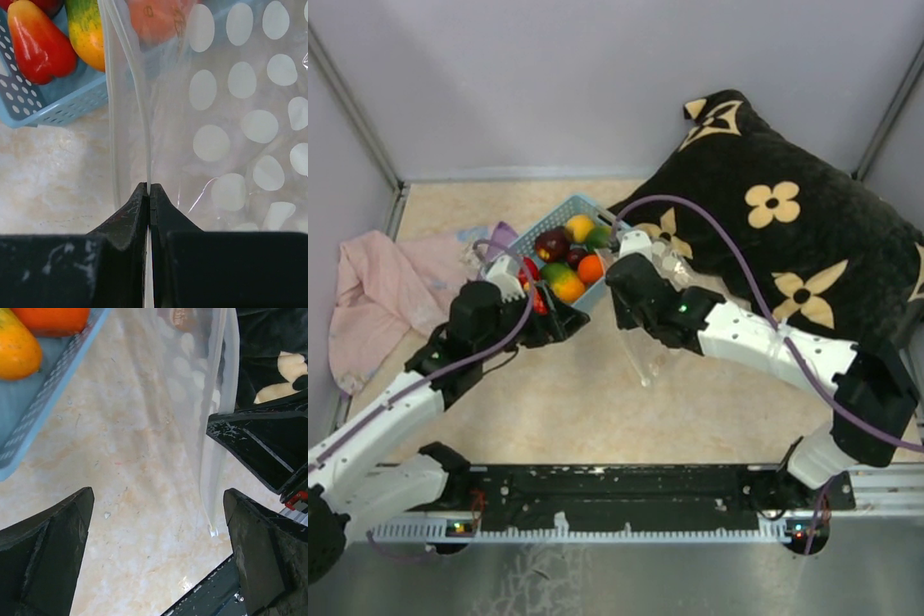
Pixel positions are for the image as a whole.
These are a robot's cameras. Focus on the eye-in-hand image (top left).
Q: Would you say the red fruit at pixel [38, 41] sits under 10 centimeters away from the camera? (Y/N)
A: N
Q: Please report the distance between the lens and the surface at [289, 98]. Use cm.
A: 27.9 centimeters
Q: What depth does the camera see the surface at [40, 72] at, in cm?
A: 26.8 centimeters
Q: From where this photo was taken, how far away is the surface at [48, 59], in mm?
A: 263 millimeters
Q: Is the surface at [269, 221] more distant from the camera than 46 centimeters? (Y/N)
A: N
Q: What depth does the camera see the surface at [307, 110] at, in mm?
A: 274 millimeters
